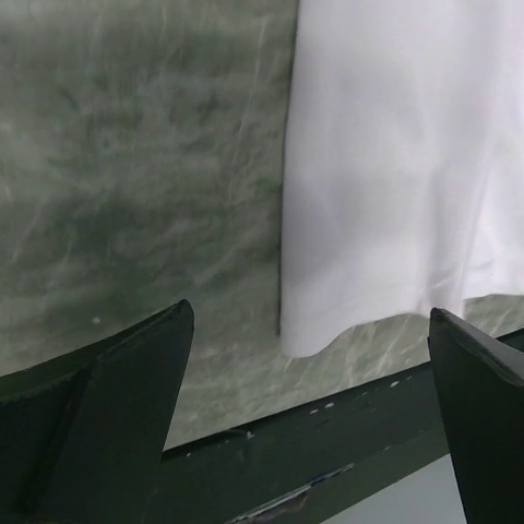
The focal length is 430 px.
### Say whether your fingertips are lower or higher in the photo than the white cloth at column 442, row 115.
Lower

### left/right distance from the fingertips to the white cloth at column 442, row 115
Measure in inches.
Right: 2.4 in

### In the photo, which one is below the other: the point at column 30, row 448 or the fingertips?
The point at column 30, row 448

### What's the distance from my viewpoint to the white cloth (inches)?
Around 8.0 in

